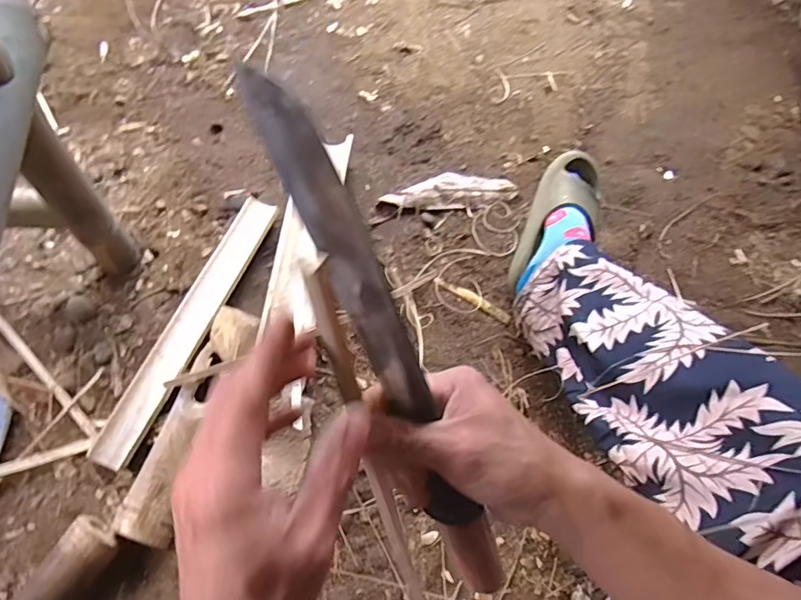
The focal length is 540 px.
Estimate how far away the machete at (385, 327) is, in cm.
29.4
